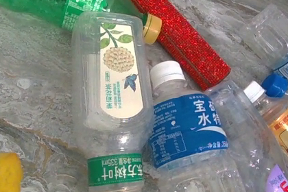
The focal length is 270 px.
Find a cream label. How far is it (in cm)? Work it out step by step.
Pixel: (118, 75)
Opposite edges: (100, 70), (137, 70)
Size in pixels = 137 − 100 = 37 px
True size ≈ 2.8 cm
Depth = focal length × true size / size in pixels = 270 × 2.8 / 37 = 20.4 cm
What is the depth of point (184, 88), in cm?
24.4
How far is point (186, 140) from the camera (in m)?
0.199
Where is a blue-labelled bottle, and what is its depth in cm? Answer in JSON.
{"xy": [192, 134], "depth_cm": 20.1}
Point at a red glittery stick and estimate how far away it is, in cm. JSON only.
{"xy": [168, 24], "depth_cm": 29.1}
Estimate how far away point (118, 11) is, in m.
0.241
